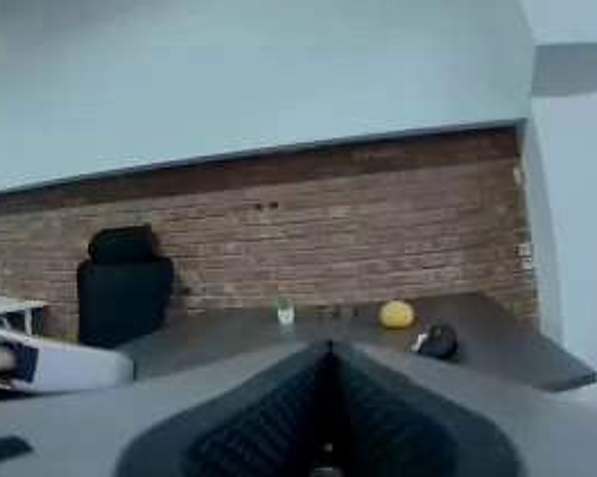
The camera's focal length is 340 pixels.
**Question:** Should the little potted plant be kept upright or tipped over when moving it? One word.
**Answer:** Upright

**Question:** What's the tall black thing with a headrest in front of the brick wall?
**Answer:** It's an office chair.

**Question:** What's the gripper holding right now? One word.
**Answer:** Nothing

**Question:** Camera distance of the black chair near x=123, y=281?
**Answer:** 1.48 m.

